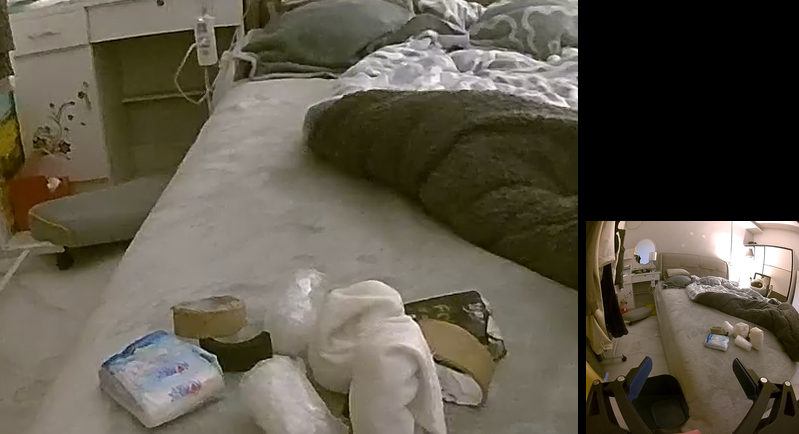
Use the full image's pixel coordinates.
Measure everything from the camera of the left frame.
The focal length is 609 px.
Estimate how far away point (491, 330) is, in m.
0.371
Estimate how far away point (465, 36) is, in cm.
140.9
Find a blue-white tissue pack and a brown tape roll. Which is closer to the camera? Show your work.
Blue-white tissue pack: pixel (162, 377), depth ≈ 33.8 cm
Brown tape roll: pixel (207, 318), depth ≈ 37.5 cm
Compare the depths: 33.8 < 37.5
Closer: blue-white tissue pack
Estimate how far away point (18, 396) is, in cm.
103.3
